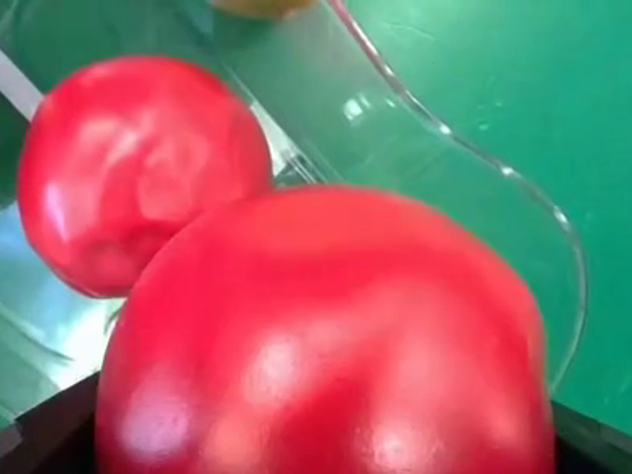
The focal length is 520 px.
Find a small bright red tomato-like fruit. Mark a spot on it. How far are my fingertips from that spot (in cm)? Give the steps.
Where the fingertips would meet: pixel (296, 385), depth ~ 11.0 cm
Small bright red tomato-like fruit: pixel (145, 151), depth ~ 11.5 cm
Forward = object depth - fingertip depth = 11.5 - 11.0 = 0.5 cm
Right of the fingertips ~ -3.3 cm
Down from the fingertips ~ -5.0 cm
Total distance = sqrt(forward**2 + right**2 + down**2) = sqrt(0.5**2 + (-3.3)**2 + (-5.0)**2) = 6.0 cm
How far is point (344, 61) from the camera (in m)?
0.18
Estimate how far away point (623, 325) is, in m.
0.23
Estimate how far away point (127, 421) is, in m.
0.07
